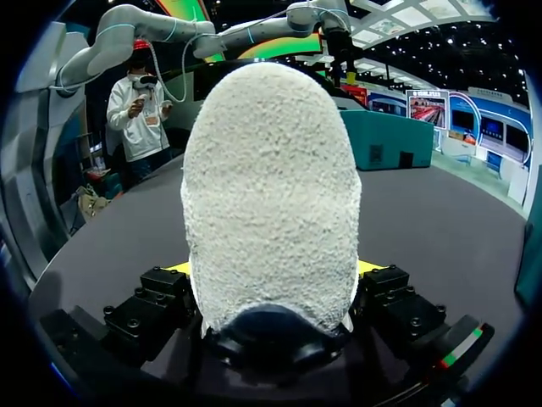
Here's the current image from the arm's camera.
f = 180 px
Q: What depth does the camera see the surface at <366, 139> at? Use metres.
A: Looks like 0.352 metres.
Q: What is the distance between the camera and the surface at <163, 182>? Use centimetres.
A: Its depth is about 40.1 centimetres.
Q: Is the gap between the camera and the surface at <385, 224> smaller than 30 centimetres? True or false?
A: true
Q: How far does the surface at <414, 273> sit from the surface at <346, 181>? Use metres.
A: Somewhere around 0.132 metres.
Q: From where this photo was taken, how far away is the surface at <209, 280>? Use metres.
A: 0.057 metres.
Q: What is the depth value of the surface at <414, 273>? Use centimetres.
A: 11.0 centimetres, roughly.
